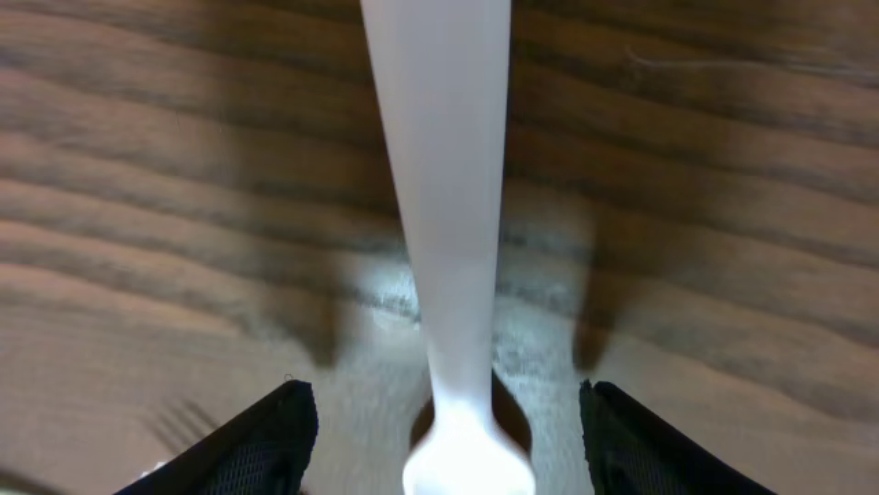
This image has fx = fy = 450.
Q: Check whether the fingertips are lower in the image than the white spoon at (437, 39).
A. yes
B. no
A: A
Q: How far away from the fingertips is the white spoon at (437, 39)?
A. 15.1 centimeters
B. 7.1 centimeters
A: B
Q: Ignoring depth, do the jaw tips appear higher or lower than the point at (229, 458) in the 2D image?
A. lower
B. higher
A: B
